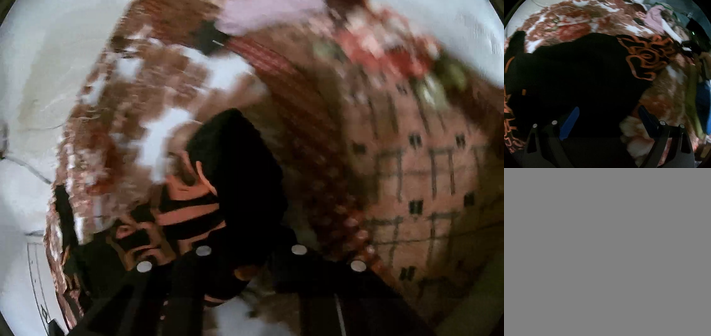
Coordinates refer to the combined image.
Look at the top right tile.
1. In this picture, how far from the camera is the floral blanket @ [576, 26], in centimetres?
About 23.7 centimetres from the camera.
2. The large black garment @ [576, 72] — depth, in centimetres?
15.4 centimetres or so.
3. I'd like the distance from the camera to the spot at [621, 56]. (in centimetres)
20.7 centimetres or so.
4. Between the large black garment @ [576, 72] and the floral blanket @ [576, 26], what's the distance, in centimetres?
My estimate is 23.5 centimetres.
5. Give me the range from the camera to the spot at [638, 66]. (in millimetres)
The spot at [638, 66] sits about 208 millimetres away.
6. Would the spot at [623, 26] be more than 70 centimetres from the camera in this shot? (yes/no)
no
